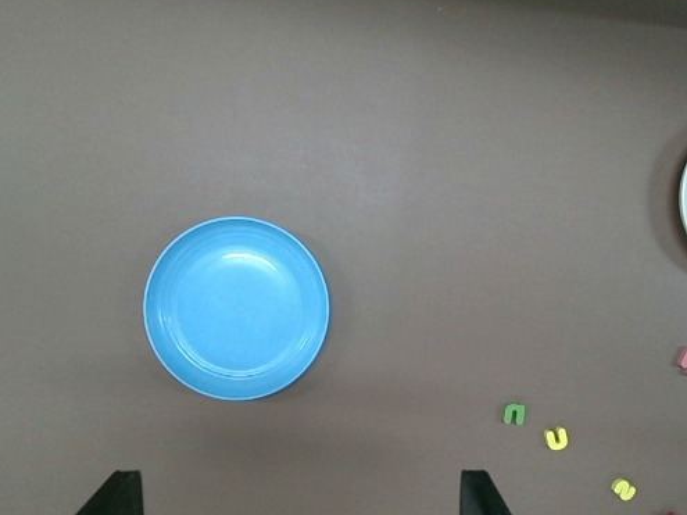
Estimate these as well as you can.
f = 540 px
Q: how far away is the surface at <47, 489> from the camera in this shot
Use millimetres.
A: 585 mm
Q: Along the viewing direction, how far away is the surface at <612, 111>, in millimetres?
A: 625 mm
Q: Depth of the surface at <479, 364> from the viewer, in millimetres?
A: 617 mm
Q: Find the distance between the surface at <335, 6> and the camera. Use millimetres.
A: 602 mm
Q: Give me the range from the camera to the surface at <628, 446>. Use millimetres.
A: 630 mm
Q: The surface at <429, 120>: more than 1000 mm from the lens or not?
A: no
